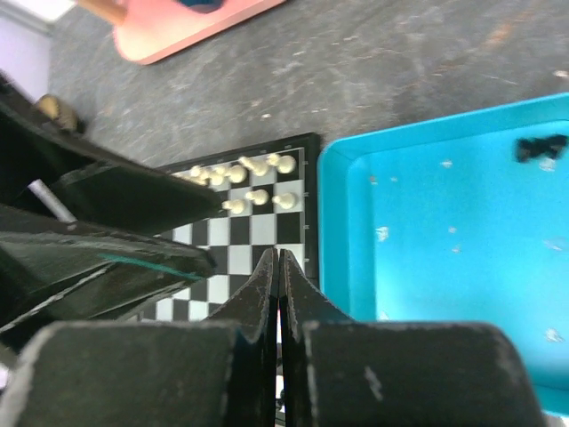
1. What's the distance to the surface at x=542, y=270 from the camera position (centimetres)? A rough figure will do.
Somewhere near 24 cm.
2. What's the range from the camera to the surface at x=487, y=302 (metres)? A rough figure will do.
It's roughly 0.26 m from the lens.
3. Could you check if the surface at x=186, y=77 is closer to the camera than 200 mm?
No
